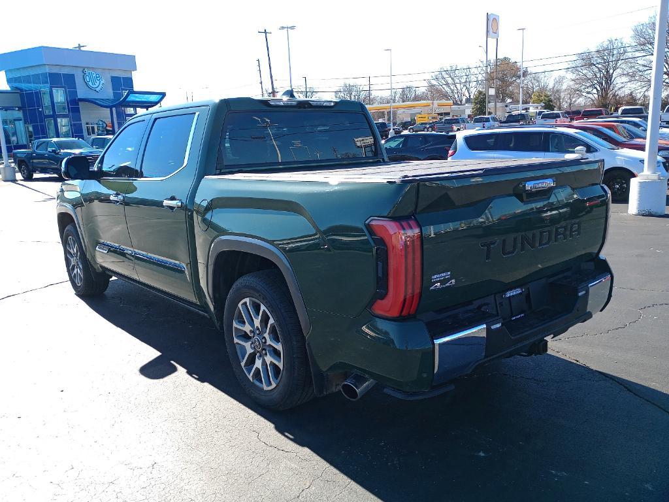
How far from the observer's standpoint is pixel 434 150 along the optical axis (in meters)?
17.9

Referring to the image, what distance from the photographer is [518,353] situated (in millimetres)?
3266

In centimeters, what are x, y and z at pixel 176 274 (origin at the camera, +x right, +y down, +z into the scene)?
(-122, 18, 432)

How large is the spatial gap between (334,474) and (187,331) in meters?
2.70

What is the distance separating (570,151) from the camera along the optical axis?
12.5 metres

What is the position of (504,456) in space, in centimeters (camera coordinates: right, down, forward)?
(94, 114, 309)

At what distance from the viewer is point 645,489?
2764 mm

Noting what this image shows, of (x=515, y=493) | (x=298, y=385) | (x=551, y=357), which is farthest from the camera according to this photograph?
(x=551, y=357)

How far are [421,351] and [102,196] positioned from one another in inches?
152

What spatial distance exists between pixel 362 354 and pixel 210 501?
1.06 meters

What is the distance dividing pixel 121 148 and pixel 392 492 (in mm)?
3978

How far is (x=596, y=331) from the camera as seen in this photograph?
16.2ft

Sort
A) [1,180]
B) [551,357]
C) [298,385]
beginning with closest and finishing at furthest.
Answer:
[298,385]
[551,357]
[1,180]

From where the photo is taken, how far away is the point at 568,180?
3404 millimetres

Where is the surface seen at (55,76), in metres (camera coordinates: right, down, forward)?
(-23.80, -14.93, 47.75)

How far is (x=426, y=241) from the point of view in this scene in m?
2.64

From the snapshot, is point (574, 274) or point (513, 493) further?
point (574, 274)

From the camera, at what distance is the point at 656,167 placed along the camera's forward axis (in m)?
10.9

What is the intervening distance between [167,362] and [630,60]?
79864mm

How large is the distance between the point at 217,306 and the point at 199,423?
2.68 ft

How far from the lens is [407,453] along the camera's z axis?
3158 mm
